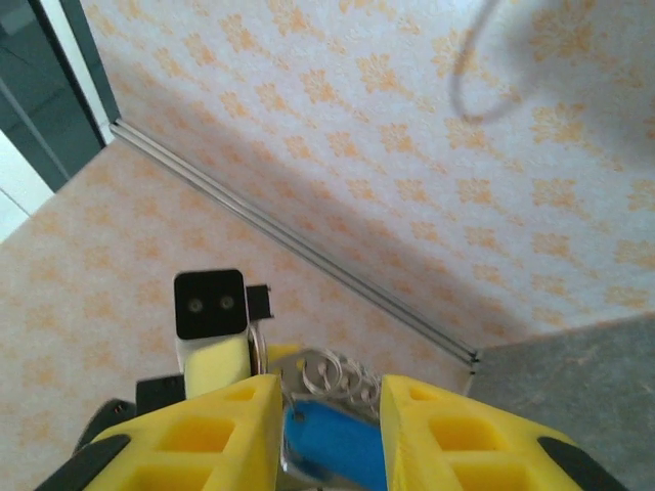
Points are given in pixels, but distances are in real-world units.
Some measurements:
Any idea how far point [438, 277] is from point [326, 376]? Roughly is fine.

~0.62 meters

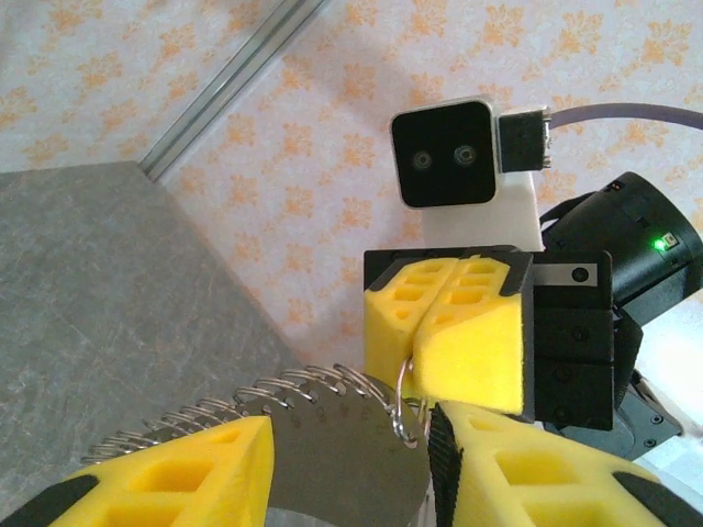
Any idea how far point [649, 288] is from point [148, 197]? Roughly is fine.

~0.64 meters

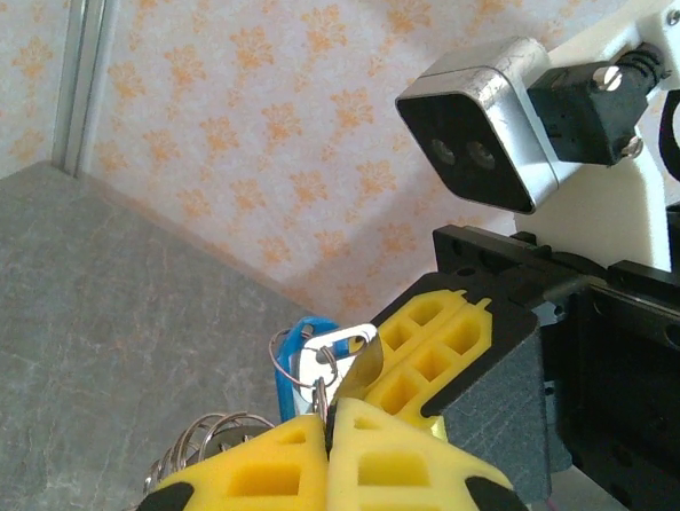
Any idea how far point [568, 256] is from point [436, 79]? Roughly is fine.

~0.07 meters

